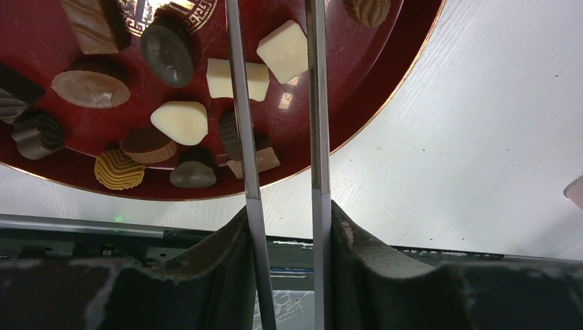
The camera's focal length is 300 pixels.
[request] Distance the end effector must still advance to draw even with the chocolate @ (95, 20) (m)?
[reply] 0.067m
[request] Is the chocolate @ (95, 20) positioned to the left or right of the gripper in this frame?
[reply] left
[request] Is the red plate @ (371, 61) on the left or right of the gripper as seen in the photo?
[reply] right
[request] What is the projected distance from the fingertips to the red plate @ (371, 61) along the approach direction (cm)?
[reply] 9.6cm
